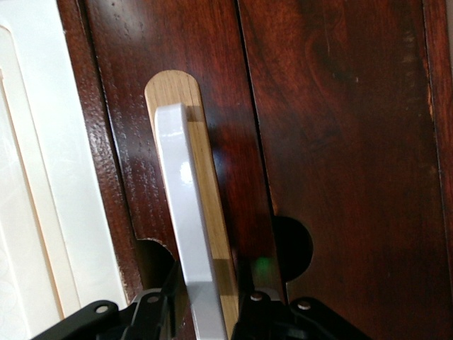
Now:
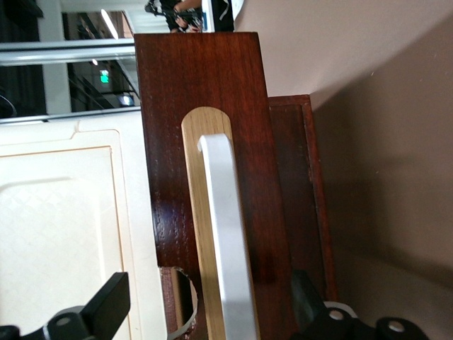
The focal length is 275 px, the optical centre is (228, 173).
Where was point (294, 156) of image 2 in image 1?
[395, 60]
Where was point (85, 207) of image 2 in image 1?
out of view
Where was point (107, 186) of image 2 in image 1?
[7, 150]
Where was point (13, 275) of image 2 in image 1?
out of view
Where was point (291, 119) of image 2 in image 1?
out of view
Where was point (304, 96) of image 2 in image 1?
out of view
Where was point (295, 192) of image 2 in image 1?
[395, 141]
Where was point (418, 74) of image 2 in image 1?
out of view
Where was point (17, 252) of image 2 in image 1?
out of view
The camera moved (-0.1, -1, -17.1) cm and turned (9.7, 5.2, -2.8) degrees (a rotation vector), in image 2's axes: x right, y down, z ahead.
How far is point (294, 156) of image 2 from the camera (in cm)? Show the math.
In image 1: (395, 60)
Lens distortion: small
Corrected for the turn = (395, 60) rotated by (-9.7, -5.2, 2.8) degrees = (359, 122)
Disparity in x = 359 - 294 = 65 px
Pixels from centre = 359 - 228 = 131 px
Depth = (focal length * move right - pixels from centre * move ahead) / disparity = (275 * (-0.1) - 131 * (-17.1)) / 65 = (-27.5 - (-2240.1)) / 65 = 2212.6 / 65 = 34.0 cm
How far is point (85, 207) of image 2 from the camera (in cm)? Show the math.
In image 1: out of view, so can't triangulate
Depth: about 31.4 cm
